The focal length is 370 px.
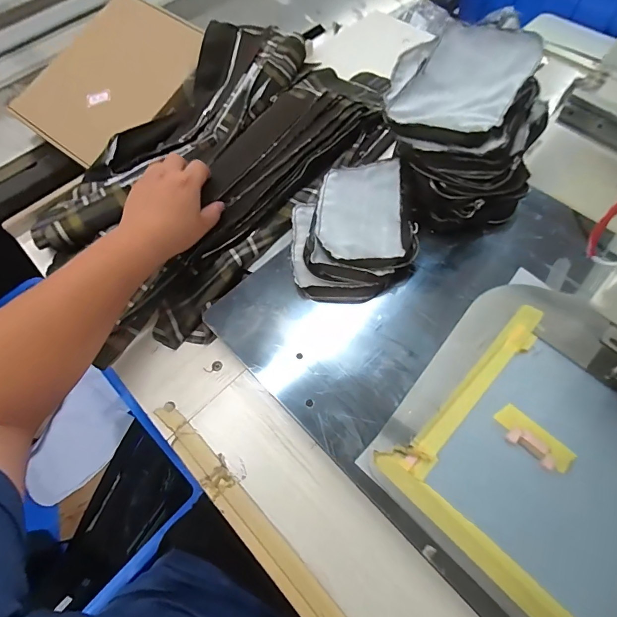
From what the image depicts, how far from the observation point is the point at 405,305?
1.490ft

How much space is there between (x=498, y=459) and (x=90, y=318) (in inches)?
16.81

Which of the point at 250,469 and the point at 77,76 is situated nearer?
the point at 250,469

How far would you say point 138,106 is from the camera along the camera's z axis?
27.58 inches

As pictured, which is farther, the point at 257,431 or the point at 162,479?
the point at 162,479

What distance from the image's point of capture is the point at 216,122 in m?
0.557

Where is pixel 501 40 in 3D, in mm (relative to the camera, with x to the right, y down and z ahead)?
(198, -274, 380)

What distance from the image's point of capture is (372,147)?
1.909 feet

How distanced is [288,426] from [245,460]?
5.6 centimetres

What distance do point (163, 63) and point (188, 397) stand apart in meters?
0.627

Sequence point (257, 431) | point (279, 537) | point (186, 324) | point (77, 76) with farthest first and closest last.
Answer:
point (77, 76) → point (186, 324) → point (257, 431) → point (279, 537)

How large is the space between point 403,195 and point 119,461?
0.681 m

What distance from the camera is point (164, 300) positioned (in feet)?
1.581

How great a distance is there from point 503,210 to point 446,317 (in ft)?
0.572

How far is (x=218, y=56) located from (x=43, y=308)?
54.5cm

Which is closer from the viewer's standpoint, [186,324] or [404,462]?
[404,462]

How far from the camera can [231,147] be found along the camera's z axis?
52.9cm

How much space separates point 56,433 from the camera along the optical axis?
0.727 metres

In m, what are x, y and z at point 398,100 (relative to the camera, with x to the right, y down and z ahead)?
(0.098, -0.227, 0.404)

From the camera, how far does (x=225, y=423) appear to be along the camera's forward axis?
0.411 meters

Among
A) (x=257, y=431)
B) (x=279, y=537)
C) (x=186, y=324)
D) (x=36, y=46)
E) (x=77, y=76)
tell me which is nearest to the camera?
(x=279, y=537)

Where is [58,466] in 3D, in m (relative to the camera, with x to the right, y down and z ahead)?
(-0.474, 0.301, 0.705)

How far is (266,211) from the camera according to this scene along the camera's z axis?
516 mm
